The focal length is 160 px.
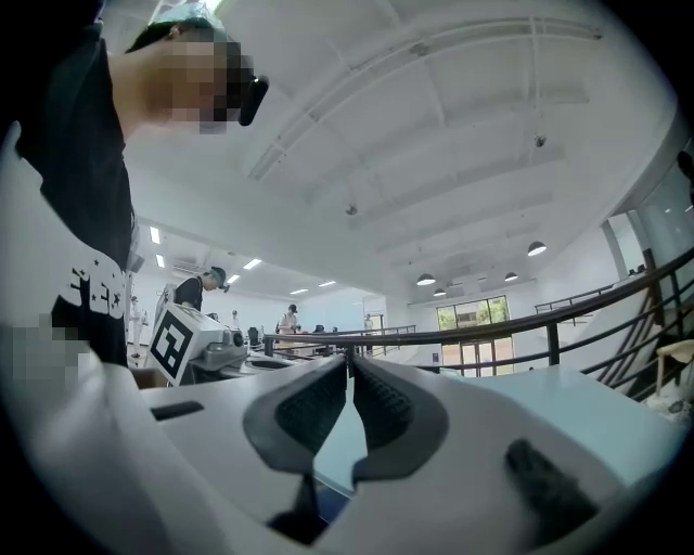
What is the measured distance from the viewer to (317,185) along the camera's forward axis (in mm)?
3034

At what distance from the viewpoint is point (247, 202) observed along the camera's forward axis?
2372 millimetres

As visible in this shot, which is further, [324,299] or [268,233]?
[324,299]

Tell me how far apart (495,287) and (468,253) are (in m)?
1.83

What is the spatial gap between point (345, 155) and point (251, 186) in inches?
67.58

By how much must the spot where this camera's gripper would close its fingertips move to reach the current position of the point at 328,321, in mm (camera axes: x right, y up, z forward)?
(-687, -1623, 5905)

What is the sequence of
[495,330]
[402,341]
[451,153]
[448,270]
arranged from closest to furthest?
[495,330]
[402,341]
[451,153]
[448,270]

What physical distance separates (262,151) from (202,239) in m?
1.56

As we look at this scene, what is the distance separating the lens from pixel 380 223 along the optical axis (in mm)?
4418

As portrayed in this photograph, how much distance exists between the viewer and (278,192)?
2.86 meters

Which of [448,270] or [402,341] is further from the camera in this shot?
[448,270]

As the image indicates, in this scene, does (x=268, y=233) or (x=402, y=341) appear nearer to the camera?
(x=402, y=341)

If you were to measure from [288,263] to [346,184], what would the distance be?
186.6 centimetres

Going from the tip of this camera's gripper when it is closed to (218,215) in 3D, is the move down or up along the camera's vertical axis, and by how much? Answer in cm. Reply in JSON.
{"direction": "up", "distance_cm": 96.8}

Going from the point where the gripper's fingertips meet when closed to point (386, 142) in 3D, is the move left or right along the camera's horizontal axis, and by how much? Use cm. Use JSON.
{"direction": "right", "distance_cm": 66.2}

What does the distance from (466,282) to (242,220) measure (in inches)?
293.92

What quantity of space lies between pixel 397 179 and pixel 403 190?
0.37m

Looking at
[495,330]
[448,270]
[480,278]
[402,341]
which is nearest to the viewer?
[495,330]

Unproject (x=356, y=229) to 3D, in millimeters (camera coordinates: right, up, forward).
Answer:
(272, 1339, 4508)

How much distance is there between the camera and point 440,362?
24.367ft

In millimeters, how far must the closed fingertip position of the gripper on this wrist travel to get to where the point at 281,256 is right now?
2981

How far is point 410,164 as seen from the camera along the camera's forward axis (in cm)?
263.9

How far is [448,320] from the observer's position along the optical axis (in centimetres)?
608.2

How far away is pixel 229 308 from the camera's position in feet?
17.98

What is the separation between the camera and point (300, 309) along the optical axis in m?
6.43

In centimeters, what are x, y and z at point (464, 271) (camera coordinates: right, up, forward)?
(493.1, 22.0, 600.3)

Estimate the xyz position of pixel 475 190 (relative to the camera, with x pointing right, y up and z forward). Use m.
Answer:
(3.070, 2.065, 3.052)
